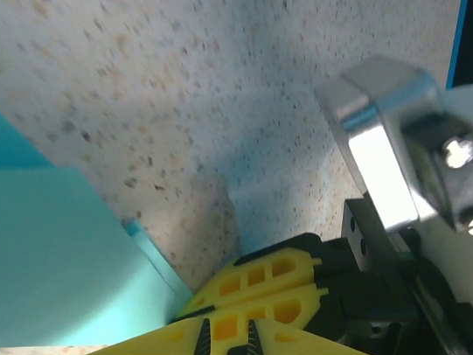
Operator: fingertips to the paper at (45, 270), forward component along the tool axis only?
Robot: 0.4 in
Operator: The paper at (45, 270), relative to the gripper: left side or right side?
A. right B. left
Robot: B.
